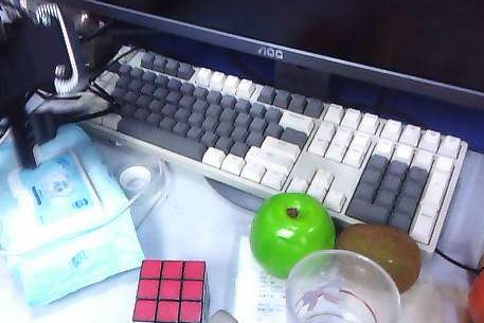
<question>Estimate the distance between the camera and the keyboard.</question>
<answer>~534 millimeters</answer>
